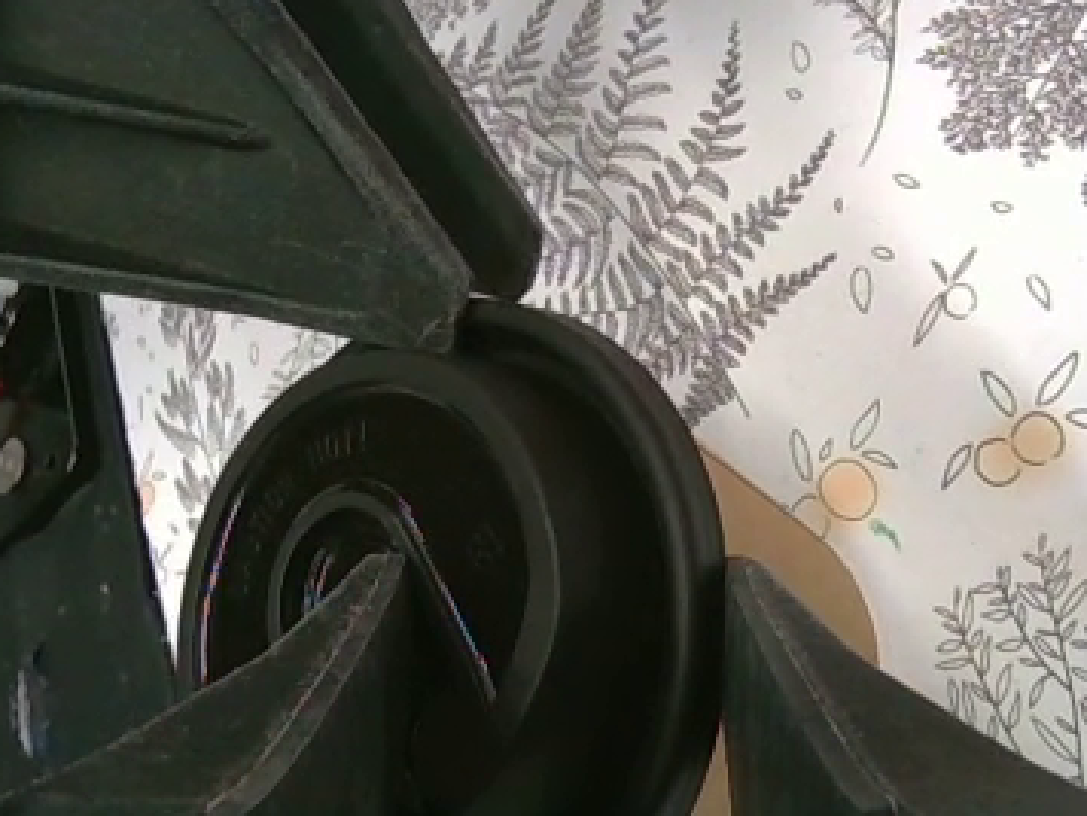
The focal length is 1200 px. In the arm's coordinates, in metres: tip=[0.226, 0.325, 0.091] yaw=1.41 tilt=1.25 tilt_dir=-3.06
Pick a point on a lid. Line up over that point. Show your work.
Lid: at (430, 634)
Going straight down, the gripper lands at: (571, 587)
Offset right in the picture ≈ 0.009 m (measured parallel to the ground, though from here the point appears left of the landing spot)
Offset up in the picture ≈ -0.011 m
Picture right, in the arm's axes = (cos(yaw), sin(yaw)) = (cos(1.41), sin(1.41)) = (0.160, 0.987)
Picture up, in the arm's axes = (-sin(yaw), cos(yaw)) = (-0.987, 0.160)
Move = offset right × picture right + offset up × picture up = 0.009 × (0.160, 0.987) + (-0.011) × (-0.987, 0.160) = (0.012, 0.007) m
Goal = tip + move = (0.226, 0.325) + (0.012, 0.007) = (0.238, 0.332) m
Length of the move = √(0.012² + 0.007²) = 0.014 m
Lined up already (within 0.02 m)? 0.014 < 0.02, so yes
